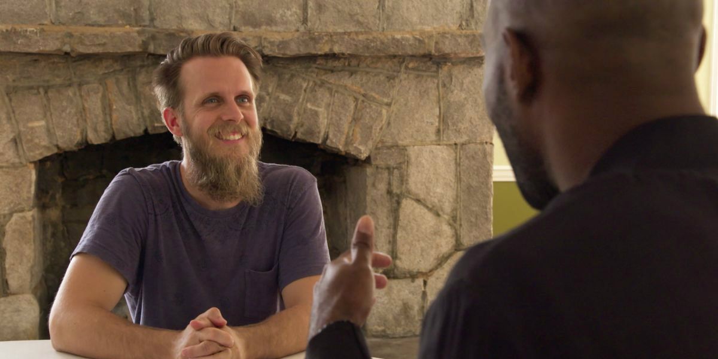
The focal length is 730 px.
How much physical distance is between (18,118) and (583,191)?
2784mm

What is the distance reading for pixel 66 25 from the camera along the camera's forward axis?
113 inches

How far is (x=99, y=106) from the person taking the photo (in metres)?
2.95

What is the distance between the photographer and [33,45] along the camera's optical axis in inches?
110

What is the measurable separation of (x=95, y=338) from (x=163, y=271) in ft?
0.87

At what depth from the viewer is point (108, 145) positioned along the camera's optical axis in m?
3.41

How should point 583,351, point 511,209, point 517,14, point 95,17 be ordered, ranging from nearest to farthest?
point 583,351 < point 517,14 < point 95,17 < point 511,209

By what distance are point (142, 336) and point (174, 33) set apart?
1727mm

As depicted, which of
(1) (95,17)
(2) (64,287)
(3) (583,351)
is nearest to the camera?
(3) (583,351)

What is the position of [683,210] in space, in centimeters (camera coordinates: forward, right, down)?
(57, 25, 2)

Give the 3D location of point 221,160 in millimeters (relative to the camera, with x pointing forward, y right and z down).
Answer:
(1854, -348, -49)

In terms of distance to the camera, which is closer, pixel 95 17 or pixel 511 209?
pixel 95 17

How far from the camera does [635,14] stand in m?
0.63

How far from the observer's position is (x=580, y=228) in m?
0.55

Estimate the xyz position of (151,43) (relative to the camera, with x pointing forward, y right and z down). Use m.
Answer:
(2.87, -0.81, -0.53)

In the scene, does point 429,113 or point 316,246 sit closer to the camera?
point 316,246

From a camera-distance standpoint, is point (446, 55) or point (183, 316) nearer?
point (183, 316)

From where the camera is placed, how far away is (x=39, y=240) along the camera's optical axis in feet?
10.1

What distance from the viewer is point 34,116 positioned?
2.91 m

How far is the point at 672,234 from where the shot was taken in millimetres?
548

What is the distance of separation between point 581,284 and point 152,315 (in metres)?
1.38

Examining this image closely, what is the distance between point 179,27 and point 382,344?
161 cm

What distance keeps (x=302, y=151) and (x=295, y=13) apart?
2.57ft
